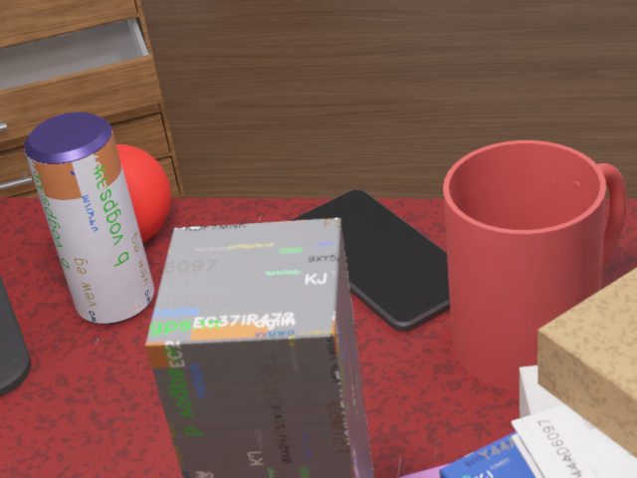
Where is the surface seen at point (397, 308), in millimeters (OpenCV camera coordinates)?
(49, 43, 710)

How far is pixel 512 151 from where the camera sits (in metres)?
0.65

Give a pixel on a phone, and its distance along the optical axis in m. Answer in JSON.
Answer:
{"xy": [388, 261], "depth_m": 0.748}

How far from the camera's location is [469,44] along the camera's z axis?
2.44 meters

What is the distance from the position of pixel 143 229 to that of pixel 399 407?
230 millimetres

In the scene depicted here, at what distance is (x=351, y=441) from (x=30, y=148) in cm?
30.3

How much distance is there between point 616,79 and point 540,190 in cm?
168.1

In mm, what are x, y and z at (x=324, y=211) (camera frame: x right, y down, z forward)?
(5, -19, 799)

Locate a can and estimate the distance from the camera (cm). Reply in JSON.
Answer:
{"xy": [91, 216], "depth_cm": 68.5}

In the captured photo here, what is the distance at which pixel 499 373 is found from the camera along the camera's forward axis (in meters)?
0.65

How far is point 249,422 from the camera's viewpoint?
455 millimetres

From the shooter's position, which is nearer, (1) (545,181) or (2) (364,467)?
(2) (364,467)

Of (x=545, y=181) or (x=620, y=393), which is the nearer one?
(x=620, y=393)

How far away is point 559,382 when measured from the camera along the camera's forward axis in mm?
439

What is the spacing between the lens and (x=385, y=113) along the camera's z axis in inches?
88.82

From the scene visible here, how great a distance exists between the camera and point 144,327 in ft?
2.42

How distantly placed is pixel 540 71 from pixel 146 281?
67.34 inches

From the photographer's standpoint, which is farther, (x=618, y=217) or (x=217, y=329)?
(x=618, y=217)

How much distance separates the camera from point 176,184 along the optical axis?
2075mm
